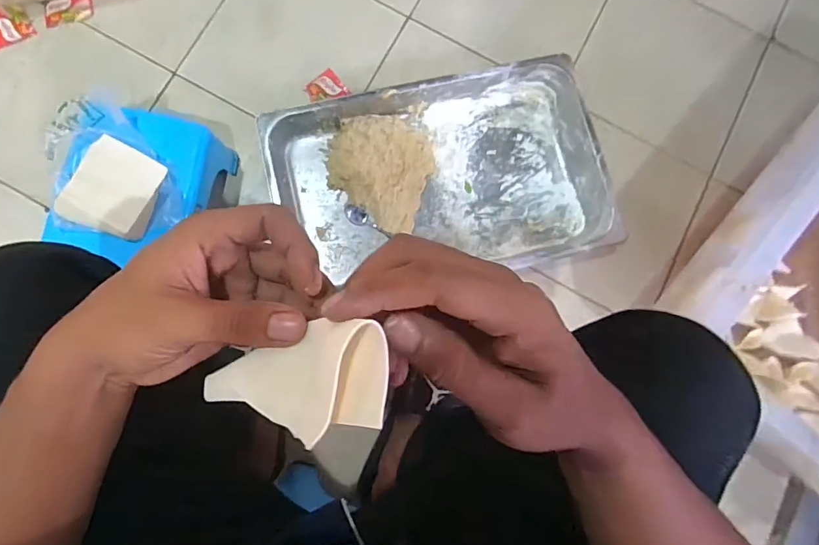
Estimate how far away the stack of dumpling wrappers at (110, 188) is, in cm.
58.0
